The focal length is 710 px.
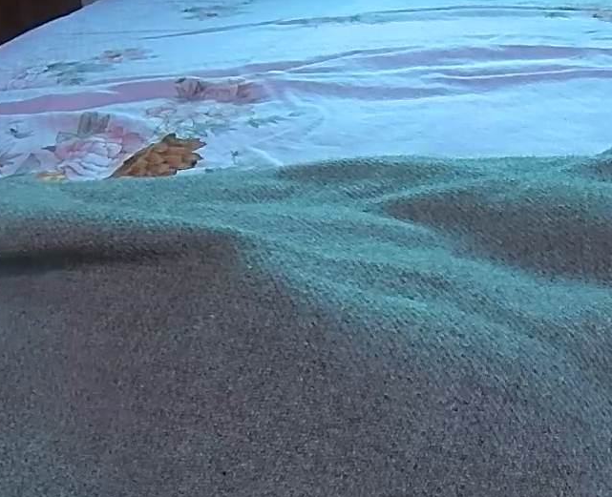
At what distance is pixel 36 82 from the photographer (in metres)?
0.598

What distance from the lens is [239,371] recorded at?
0.551 feet

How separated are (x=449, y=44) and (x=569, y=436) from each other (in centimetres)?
43.9

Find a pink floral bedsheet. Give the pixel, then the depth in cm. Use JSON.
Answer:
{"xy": [448, 83], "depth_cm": 44.0}

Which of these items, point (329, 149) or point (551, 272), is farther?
point (329, 149)

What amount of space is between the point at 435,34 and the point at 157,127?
0.255m

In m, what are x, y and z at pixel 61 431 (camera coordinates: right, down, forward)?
(-0.060, 0.042, 0.162)

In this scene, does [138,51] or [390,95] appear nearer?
[390,95]

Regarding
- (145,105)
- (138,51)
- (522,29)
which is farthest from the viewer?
(138,51)

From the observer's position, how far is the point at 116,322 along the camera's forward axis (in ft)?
0.612

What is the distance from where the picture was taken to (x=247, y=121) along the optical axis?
1.398 feet

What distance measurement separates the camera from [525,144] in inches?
13.37

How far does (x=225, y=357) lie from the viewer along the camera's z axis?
0.565 feet

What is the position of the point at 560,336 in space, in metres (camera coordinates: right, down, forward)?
(0.066, 0.022, 0.176)

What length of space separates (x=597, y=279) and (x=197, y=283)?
11.5 centimetres

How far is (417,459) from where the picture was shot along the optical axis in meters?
0.144

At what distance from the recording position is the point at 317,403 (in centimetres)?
15.8

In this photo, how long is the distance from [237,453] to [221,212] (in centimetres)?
11.5
